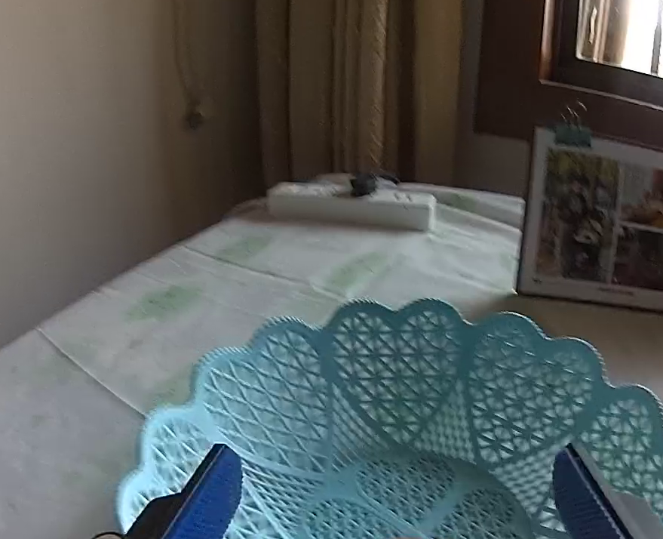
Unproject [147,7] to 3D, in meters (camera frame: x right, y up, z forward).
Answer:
(-0.309, 0.430, 0.626)

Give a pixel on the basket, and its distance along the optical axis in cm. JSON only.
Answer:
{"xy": [399, 377], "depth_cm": 23.7}

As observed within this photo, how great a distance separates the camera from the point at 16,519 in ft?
0.570

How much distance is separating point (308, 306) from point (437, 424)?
154 millimetres

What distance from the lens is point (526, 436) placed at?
0.204 m

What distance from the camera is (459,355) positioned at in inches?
9.24

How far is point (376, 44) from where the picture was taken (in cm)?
68.9

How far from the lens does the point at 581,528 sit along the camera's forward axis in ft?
0.252

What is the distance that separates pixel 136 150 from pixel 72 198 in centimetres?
13.4

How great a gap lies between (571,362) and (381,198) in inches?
13.01

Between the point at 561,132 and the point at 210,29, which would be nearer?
the point at 561,132

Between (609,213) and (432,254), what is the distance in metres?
0.171

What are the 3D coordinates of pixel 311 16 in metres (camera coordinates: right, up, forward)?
(-0.049, 0.449, 0.739)

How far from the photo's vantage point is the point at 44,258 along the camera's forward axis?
59.9 centimetres

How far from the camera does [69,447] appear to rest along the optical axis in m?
0.223

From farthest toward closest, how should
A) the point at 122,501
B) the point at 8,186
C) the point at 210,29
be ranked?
the point at 210,29
the point at 8,186
the point at 122,501

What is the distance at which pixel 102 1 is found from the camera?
55.9 cm

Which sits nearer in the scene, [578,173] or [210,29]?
[578,173]
